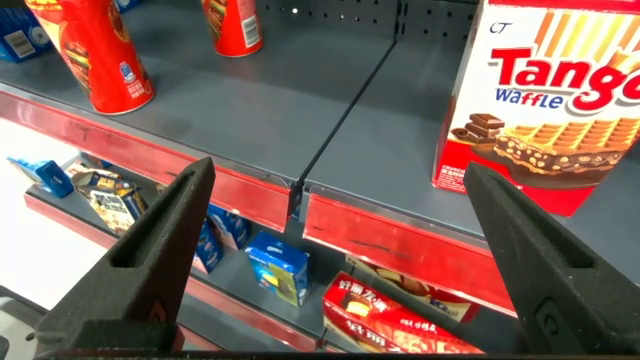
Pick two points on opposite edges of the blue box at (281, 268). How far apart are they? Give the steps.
True span ≈ 12.6 cm
Opposite edges: (246, 251), (308, 282)
Apparent span = √((308 - 246)² + (282 - 251)²) = 69 px
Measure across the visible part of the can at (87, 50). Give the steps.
True span ≈ 6.6 cm
Opposite edges: (67, 64), (124, 27)
Apparent span = √((124 - 67)² + (64 - 27)²) = 68 px
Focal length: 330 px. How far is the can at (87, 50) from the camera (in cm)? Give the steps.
Depth = focal length · true span / apparent span = 330 · 6.6 / 68 = 32.0 cm
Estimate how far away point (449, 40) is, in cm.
43.3
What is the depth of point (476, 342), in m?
0.574
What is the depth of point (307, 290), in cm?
63.1
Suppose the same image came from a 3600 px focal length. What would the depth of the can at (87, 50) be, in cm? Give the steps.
Depth = focal length · true span / apparent span = 3600 · 6.6 / 68 = 349.4 cm
